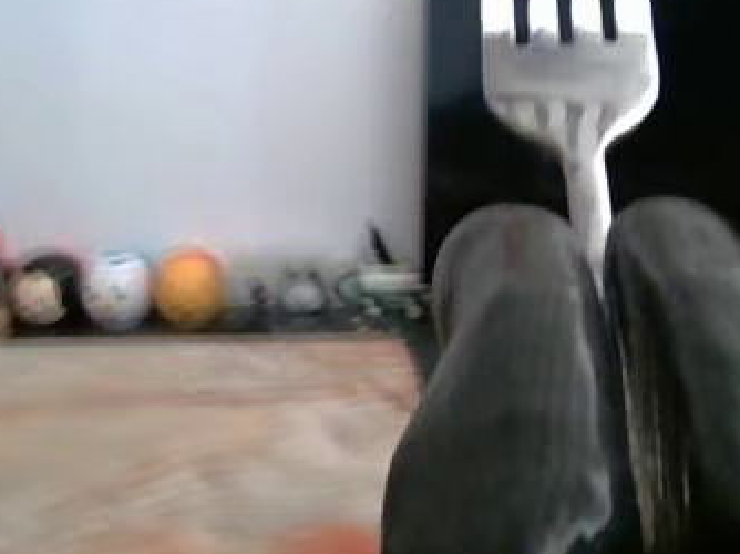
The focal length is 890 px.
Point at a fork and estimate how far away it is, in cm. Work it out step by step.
Location: (574, 91)
Edges: (484, 41), (652, 35)
Apparent size = sqrt((652 - 484)^2 + (41 - 35)^2) = 168 px
Actual size ≈ 2.3 cm
Depth = focal length * actual size / apparent size = 890 * 2.3 / 168 = 12.2 cm
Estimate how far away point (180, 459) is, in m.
0.546
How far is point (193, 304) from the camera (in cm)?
141.3
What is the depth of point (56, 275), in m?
1.395
